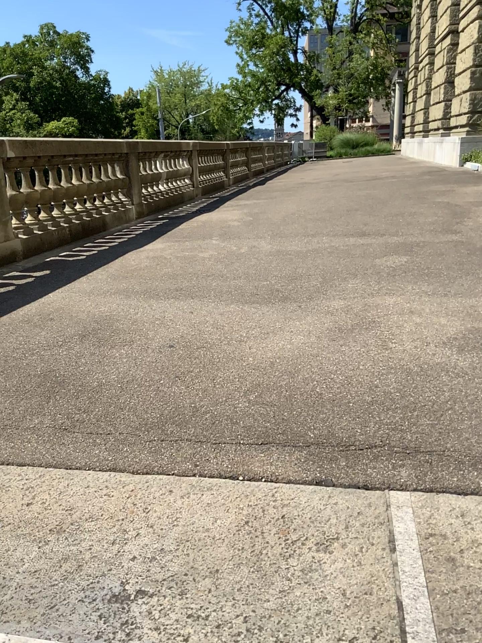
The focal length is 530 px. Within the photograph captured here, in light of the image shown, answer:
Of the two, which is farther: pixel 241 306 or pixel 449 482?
pixel 241 306

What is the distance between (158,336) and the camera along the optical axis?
9.13 ft

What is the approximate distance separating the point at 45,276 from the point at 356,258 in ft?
8.34

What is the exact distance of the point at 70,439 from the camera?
71.0 inches

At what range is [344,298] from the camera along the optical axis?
10.7ft

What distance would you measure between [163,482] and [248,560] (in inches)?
15.7

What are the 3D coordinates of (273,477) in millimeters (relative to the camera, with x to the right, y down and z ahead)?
(97, 469, 1538)

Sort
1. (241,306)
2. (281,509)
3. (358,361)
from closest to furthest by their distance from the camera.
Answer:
(281,509) → (358,361) → (241,306)

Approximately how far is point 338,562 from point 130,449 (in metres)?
0.78

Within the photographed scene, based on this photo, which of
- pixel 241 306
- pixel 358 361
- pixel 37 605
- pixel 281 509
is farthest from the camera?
pixel 241 306

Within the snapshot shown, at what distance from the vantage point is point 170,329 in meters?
2.89

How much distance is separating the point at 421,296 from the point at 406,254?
120 centimetres

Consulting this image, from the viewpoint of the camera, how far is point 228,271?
13.6 ft

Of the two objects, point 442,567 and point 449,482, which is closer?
point 442,567

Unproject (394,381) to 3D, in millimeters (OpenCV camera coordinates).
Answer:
(610, 266, 2113)

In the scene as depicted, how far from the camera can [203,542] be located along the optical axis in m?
1.30

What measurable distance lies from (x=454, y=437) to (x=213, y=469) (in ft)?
2.50

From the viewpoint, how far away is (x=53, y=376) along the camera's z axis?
2.34m

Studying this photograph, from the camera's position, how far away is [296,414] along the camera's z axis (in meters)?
1.90

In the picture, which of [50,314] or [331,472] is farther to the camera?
[50,314]

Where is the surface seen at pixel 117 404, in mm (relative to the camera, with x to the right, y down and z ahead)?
(-468, 345, 2049)

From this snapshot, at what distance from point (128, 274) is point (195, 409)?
249 centimetres

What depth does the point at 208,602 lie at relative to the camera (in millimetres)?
1129
